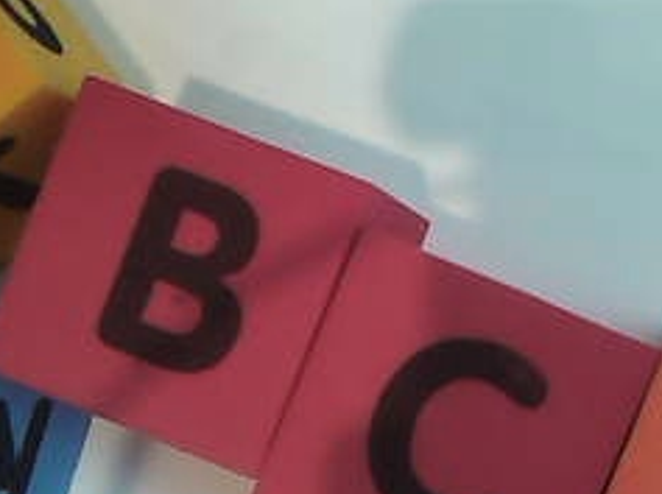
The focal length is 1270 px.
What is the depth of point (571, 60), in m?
0.245
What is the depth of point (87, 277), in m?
0.202
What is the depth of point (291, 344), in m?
0.199
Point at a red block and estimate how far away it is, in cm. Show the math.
Position in the image: (185, 247)
Edge pixels: (141, 432), (260, 143)
Size in pixels = √((260 − 141)² + (432 − 143)²) = 313 px
Physical size ≈ 4.9 cm
Depth = focal length × physical size ÷ size in pixels = 1270 × 4.9 ÷ 313 = 19.9 cm
